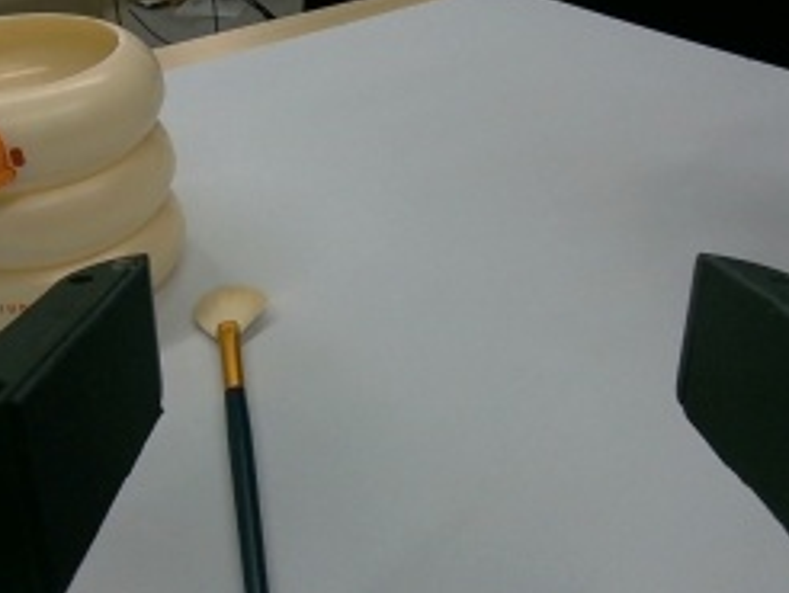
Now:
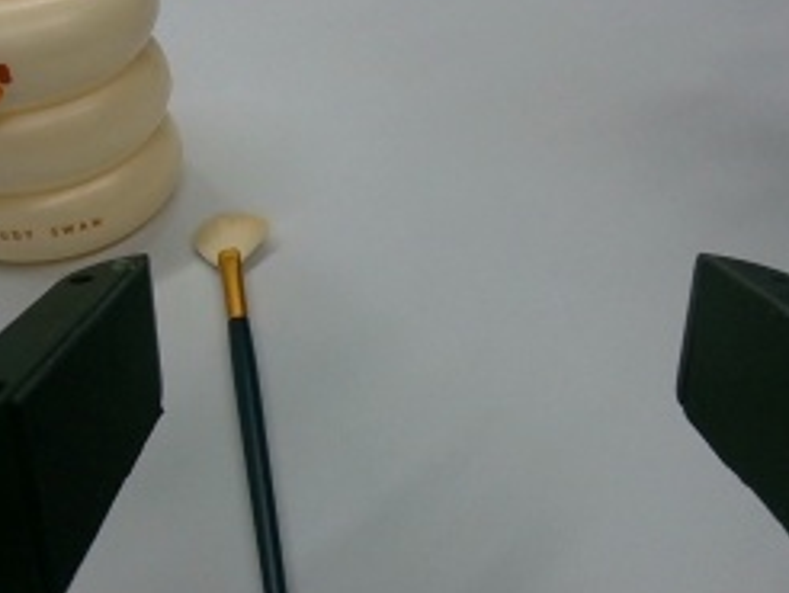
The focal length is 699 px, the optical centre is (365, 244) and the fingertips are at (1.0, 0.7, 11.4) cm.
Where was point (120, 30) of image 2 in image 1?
[128, 115]
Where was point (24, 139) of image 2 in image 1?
[34, 216]
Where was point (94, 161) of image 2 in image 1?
[101, 237]
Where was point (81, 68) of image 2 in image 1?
[90, 151]
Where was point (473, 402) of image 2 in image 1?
[468, 466]
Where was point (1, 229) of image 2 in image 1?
[9, 302]
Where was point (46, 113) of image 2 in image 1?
[56, 192]
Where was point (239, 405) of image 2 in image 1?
[233, 477]
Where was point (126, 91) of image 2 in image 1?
[133, 171]
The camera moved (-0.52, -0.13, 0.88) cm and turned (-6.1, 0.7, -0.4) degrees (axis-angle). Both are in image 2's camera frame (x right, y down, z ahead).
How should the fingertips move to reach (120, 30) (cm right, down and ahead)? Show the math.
Match in image 1: (128, 115)
Lens distortion: small
Corrected for the turn = (128, 115) rotated by (6.1, -0.7, 0.4) degrees = (113, 34)
Shift in x = 113 - 120 = -7 px, too small to triangulate
Depth ≈ 22.5 cm
Right of the camera = (x - centre x) × depth / focal length = (120 - 365) × 22.5 / 699 = -7.9 cm
Down from the camera = (y - centre y) × depth / focal length = (30 - 244) × 22.5 / 699 = -6.9 cm
Offset = (right, down, depth) - fingertips = (-7.9, -6.9, 22.5) - (1.0, 0.7, 11.4) = (-8.9, -7.6, 11.1) cm
Would the fingertips close on that exact spot? no
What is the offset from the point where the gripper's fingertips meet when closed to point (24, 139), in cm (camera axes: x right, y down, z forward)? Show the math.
Match in image 1: (34, 216)
Lens distortion: small
Corrected for the turn = (34, 216) rotated by (6.1, -0.7, 0.4) degrees = (20, 138)
Shift in x = 20 - 24 = -4 px, too small to triangulate
Depth ≈ 22.1 cm
Right of the camera = (x - centre x) × depth / focal length = (24 - 365) × 22.1 / 699 = -10.8 cm
Down from the camera = (y - centre y) × depth / focal length = (139 - 244) × 22.1 / 699 = -3.3 cm
Offset = (right, down, depth) - fingertips = (-10.8, -3.3, 22.1) - (1.0, 0.7, 11.4) = (-11.8, -4.0, 10.7) cm
Would the fingertips close on that exact spot? no
